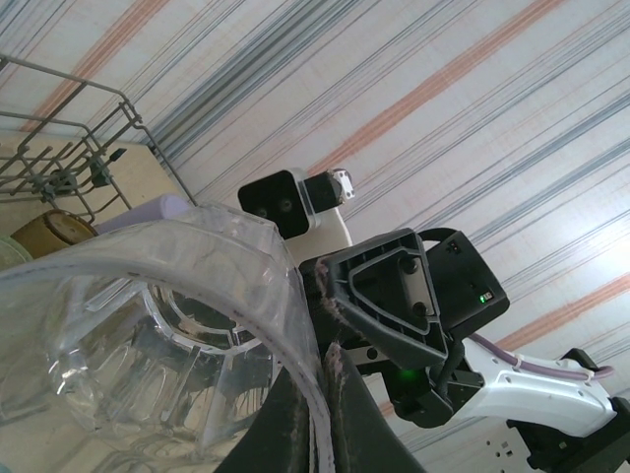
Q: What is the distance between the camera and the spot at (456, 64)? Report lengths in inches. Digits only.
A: 28.7
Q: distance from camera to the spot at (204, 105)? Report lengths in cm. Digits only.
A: 80.7
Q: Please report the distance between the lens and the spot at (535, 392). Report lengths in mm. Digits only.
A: 343
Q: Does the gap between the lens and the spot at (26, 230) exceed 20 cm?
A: yep
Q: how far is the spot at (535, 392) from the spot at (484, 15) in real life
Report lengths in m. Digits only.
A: 0.670
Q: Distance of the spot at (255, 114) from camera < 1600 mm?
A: yep
